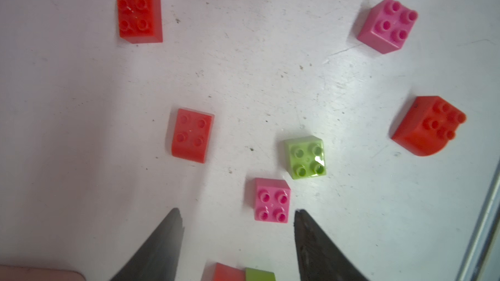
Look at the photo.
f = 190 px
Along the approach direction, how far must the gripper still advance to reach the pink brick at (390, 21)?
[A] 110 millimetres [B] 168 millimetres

[A] 110 millimetres

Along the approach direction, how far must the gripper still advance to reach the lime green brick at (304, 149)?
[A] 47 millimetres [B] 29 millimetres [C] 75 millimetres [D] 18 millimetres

[C] 75 millimetres

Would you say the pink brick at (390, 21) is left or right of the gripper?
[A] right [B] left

[A] right

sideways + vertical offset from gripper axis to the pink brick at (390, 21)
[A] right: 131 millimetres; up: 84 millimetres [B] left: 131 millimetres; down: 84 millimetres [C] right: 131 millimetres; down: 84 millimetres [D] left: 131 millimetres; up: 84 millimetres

[A] right: 131 millimetres; up: 84 millimetres

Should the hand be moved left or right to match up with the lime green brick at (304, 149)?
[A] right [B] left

[A] right

